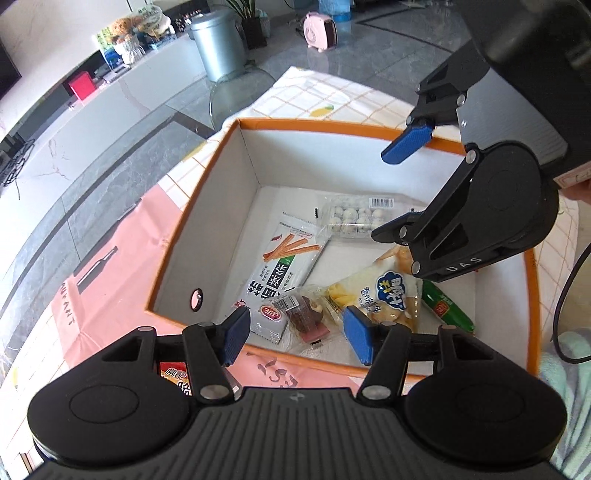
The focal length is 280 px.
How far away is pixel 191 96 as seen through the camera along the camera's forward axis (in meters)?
1.283

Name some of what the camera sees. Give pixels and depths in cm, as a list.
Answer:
- date pack (305, 318): 24.7 cm
- box (192, 222): 22.4 cm

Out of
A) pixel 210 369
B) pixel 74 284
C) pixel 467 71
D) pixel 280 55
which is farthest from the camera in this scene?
pixel 280 55

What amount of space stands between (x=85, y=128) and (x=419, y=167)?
5.029 feet

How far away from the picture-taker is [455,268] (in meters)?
0.122

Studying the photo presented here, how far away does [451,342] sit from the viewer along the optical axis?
79 mm

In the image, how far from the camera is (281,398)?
0.058 meters

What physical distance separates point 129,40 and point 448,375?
173.7 centimetres

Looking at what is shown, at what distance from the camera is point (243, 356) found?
26.2 centimetres

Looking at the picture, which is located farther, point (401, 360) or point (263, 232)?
point (263, 232)

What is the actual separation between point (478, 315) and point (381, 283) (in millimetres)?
131

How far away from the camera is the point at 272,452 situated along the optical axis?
0.042m

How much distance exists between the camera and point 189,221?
8.63 inches

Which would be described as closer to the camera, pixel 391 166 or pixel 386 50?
pixel 391 166

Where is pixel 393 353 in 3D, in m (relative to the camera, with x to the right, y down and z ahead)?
(0.031, 0.034, 0.079)

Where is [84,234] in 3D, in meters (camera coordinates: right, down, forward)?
(-0.927, -0.053, 0.935)

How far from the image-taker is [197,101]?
1241 millimetres

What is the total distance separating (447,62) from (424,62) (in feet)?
5.305
